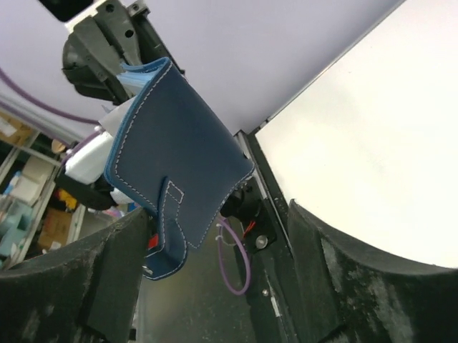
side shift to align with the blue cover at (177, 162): 0.024 m to the left
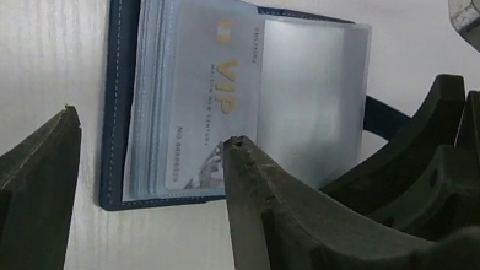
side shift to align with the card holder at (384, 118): 0.142 m to the right
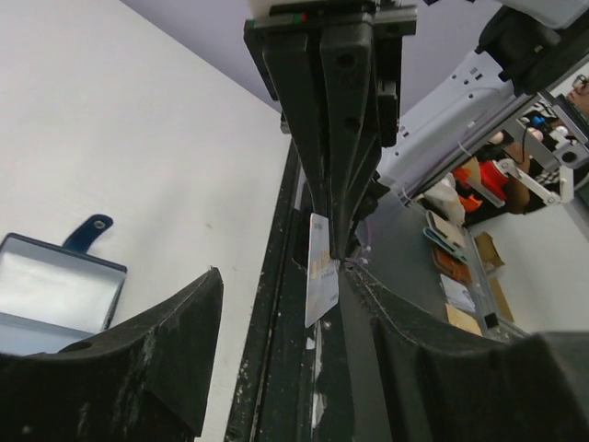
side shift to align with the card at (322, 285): 0.020 m to the right
